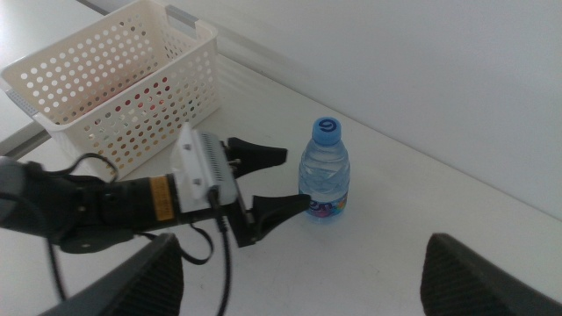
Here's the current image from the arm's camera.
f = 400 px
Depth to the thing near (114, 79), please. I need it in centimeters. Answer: The thing near (114, 79) sits about 68.1 centimeters away.
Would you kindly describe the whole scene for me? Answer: A dark robot arm with an orange band and a two-fingered gripper reaches in from the left over a plain pale surface. A blue bottle stands by its fingers, and a white slatted basket sits behind the arm. Blurry dark shapes show at the bottom edge, close to the camera.
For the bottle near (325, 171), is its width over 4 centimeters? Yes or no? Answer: Yes.
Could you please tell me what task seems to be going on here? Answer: A robot arm seems to be reaching its gripper towards an upright object to grasp it.
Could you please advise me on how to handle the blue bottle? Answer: Grip it gently around its body and keep it upright so that it isn't squashed or tipped over.
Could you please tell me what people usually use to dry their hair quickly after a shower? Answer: A hairdryer
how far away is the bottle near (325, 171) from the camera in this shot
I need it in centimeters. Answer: Approximately 45.8 centimeters.
